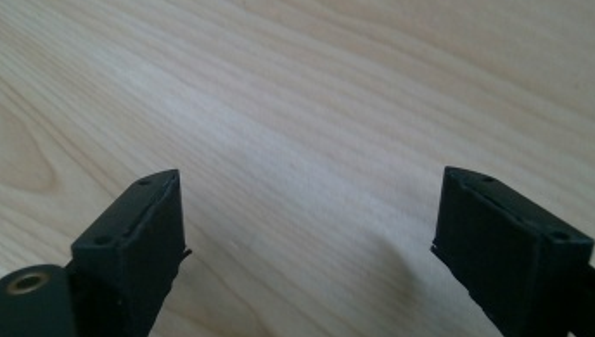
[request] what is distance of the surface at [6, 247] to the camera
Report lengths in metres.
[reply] about 0.108 m
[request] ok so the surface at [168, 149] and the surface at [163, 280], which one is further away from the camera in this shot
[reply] the surface at [168, 149]
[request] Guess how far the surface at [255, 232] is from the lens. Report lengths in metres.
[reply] about 0.121 m
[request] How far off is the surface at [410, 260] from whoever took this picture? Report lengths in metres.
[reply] about 0.124 m
